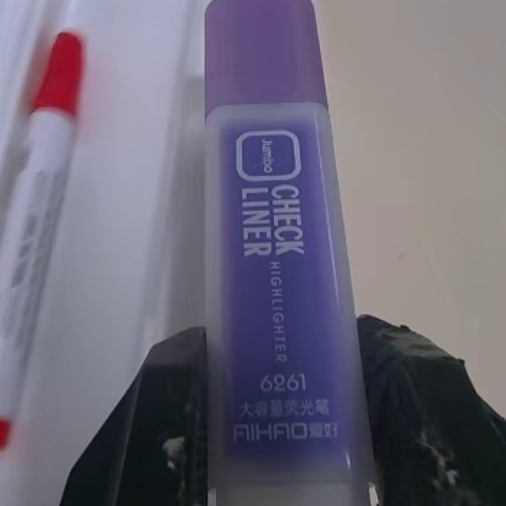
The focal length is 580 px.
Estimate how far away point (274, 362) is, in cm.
8.4
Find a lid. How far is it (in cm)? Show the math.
Location: (263, 59)
Edges: (204, 51), (318, 44)
Apparent size = sqrt((318 - 204)**2 + (51 - 44)**2) = 114 px
Physical size ~ 2.2 cm
Distance from the camera = focal length * physical size / apparent size = 580 * 2.2 / 114 = 11.2 cm
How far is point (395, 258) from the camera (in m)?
0.17
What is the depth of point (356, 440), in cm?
8.0
